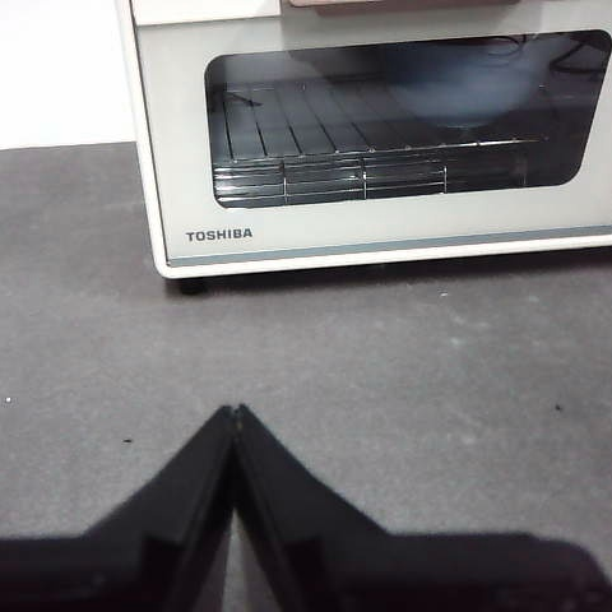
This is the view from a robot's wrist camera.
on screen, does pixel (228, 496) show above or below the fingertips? below
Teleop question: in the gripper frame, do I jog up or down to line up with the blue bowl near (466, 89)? up
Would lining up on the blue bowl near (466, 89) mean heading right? yes
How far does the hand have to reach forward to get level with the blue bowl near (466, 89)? 23.3 centimeters
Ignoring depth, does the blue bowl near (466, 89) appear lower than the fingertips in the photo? no
